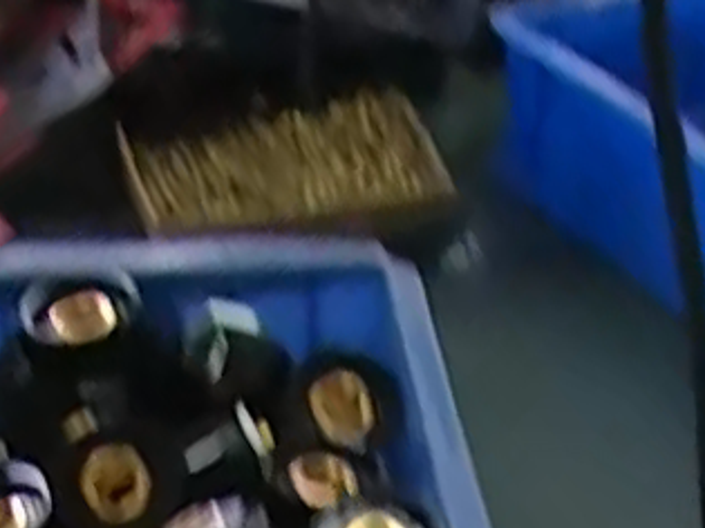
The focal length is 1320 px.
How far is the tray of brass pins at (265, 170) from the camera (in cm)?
59.1
